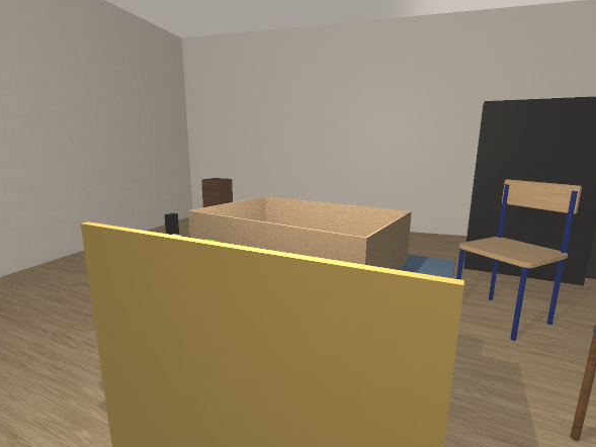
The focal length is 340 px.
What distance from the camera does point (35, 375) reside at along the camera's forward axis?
1579 millimetres

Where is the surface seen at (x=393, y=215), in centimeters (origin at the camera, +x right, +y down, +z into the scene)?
(31.9, -2.5, 113.2)

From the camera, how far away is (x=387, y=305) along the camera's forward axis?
1.709ft

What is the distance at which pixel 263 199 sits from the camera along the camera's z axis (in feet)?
4.591

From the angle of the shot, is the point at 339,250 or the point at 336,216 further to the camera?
the point at 336,216

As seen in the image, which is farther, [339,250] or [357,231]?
[357,231]

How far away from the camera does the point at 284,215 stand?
1.371 m

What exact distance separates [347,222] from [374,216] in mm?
107

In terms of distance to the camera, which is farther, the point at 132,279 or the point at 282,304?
the point at 132,279

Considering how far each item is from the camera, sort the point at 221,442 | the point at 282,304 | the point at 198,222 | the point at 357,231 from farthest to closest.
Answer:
the point at 357,231
the point at 198,222
the point at 221,442
the point at 282,304

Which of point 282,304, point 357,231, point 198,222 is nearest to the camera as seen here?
point 282,304

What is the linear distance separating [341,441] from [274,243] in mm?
481

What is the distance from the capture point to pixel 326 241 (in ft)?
2.723

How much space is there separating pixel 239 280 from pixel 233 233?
0.372 meters

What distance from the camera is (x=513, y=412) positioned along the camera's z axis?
53.93 inches

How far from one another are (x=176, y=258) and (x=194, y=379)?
28.0 cm

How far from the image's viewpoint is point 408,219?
1.079 m

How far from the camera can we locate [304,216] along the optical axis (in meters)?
1.323

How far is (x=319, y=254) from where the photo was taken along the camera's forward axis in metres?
0.848

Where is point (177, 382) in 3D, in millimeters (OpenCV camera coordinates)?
(-277, 367, 780)

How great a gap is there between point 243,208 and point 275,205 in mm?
148

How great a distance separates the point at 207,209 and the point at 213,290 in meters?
0.524

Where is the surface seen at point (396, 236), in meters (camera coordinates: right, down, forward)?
(0.285, 0.037, 0.981)
